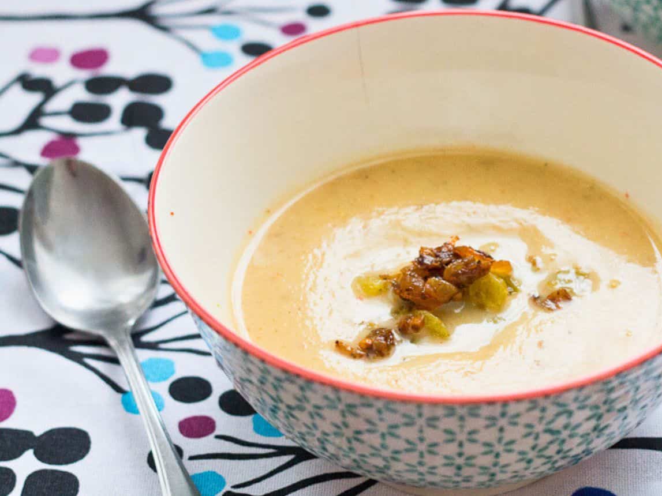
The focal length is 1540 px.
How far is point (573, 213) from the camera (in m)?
0.397
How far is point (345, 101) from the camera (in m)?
0.407
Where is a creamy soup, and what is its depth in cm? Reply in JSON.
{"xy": [486, 220], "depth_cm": 39.3}
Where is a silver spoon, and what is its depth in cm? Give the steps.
Location: (97, 278)
Edges: (53, 162), (180, 494)
Size in pixels = √((180 − 53)² + (494 − 162)²) = 355 px
Actual size ≈ 9.2 cm
Distance = focal length × actual size ÷ size in pixels = 1540 × 9.2 ÷ 355 = 39.9 cm
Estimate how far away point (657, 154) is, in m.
0.392
